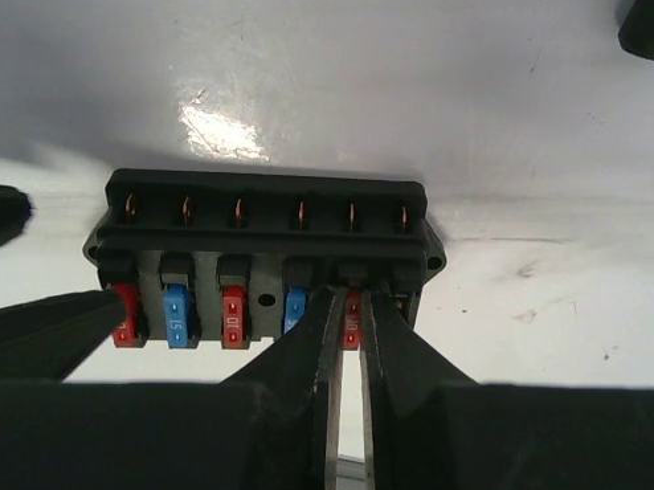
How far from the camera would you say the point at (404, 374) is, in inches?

Close to 3.2 inches.

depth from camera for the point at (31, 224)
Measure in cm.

The point at (31, 224) sits about 16.7 centimetres away.

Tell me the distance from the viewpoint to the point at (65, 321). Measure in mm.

Somewhere near 110 millimetres.

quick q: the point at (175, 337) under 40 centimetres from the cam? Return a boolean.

true

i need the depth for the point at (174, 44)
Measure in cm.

Somewhere near 13.4 centimetres.

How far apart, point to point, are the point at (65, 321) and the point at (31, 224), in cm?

About 7.2 centimetres.

